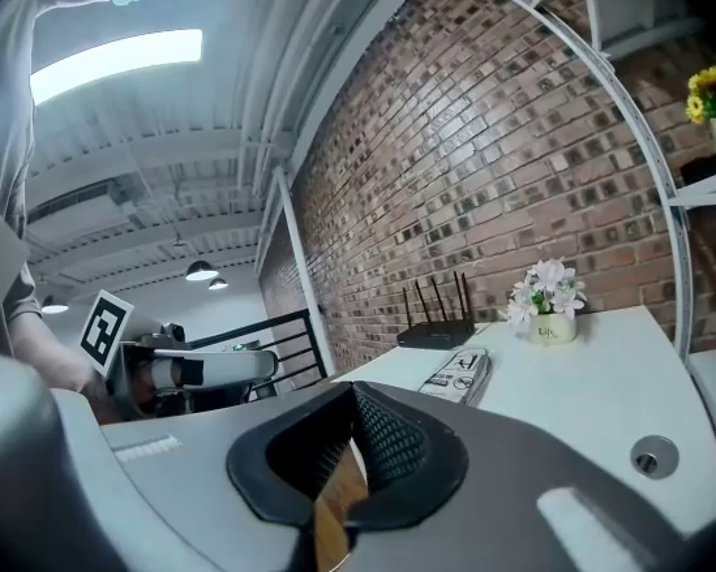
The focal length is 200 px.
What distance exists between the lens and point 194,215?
2.613 m

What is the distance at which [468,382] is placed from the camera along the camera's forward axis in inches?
12.68

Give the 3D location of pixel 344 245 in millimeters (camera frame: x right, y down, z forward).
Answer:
(-95, -297, 1415)

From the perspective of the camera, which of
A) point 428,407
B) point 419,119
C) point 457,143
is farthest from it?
point 419,119

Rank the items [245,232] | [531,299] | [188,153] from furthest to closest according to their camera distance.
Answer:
[245,232] > [188,153] > [531,299]

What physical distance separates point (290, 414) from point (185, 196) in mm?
3149

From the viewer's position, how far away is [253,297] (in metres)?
4.164

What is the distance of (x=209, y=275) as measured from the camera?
2636mm

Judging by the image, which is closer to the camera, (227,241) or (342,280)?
(342,280)

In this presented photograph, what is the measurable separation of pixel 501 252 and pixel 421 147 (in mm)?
554

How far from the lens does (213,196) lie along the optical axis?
2.364 meters

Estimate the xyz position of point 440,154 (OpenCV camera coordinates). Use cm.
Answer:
(33.9, -53.9, 68.1)

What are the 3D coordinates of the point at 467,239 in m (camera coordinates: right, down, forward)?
(0.422, -0.180, 0.690)

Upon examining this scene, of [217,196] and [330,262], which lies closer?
[330,262]

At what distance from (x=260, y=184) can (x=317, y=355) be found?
212.2cm

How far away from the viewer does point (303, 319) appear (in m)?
1.948

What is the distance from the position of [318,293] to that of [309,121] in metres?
1.664

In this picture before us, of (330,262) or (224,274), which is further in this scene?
(224,274)

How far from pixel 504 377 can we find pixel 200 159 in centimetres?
256.9

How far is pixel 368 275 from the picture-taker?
126.5 cm

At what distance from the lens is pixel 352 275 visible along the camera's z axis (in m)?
1.419

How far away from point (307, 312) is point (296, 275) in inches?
28.75

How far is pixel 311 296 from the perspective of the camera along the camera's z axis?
182.9cm
